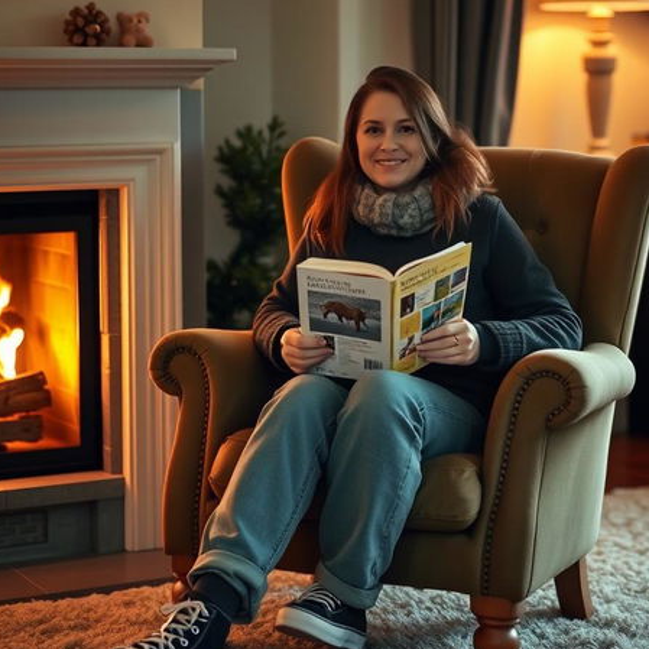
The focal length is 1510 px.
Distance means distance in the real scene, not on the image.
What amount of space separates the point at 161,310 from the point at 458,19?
4.34 feet

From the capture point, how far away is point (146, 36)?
132 inches

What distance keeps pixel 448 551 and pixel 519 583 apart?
0.13 meters

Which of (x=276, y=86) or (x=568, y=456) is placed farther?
(x=276, y=86)

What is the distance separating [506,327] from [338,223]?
409 mm

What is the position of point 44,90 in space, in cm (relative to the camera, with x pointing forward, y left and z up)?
(325, 60, 50)

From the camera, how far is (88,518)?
11.4 feet

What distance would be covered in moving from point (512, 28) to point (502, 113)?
243 mm

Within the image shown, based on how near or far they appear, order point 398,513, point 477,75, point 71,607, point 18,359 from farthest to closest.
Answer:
point 477,75 → point 18,359 → point 71,607 → point 398,513

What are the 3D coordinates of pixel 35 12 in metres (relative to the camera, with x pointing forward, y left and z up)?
(3.29, 0.63, 0.68)

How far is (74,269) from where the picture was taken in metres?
3.46

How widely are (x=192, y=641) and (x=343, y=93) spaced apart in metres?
2.04

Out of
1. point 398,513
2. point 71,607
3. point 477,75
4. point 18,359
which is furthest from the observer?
point 477,75

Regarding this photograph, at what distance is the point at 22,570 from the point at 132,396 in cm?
45

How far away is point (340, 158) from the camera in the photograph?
116 inches

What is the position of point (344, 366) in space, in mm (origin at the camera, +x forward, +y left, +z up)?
(2691, -36, -75)

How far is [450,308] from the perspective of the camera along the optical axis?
264 centimetres

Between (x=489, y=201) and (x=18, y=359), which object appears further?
(x=18, y=359)

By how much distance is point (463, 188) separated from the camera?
2.81 meters

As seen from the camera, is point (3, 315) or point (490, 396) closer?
point (490, 396)

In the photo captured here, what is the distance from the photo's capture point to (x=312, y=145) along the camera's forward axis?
321 cm

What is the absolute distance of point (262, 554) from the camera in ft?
8.12

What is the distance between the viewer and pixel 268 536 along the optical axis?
249 centimetres
